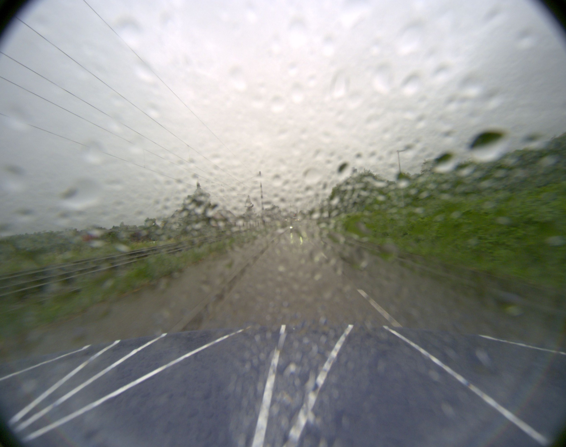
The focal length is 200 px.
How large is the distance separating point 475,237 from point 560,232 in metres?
1.83

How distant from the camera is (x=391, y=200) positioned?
27.1 metres

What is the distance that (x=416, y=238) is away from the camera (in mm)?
8874

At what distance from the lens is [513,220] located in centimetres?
530

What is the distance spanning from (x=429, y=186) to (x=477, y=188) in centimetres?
494

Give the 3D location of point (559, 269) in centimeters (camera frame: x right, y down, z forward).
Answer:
(521, 82, 376)

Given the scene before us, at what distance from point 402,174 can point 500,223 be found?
1067 centimetres

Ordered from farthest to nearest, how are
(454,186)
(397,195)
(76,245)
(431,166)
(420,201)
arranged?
(431,166) > (76,245) > (397,195) > (420,201) > (454,186)

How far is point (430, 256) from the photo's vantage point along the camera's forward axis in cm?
689

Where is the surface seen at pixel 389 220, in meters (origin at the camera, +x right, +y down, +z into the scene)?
(6.75, -0.32, 12.77)

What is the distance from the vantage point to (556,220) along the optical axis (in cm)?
474

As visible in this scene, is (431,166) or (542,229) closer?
(542,229)

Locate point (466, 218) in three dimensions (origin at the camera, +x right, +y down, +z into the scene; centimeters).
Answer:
(676, -27, 735)

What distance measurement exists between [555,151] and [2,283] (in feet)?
74.4

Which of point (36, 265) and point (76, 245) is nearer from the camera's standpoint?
point (36, 265)

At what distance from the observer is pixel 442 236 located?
728 centimetres

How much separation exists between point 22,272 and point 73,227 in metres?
29.3

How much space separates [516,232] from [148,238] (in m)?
48.3

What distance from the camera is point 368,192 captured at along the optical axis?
47.6 meters

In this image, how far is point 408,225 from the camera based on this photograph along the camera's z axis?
10.2 meters

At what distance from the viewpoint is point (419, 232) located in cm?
862

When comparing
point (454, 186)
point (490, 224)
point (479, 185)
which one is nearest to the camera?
point (490, 224)
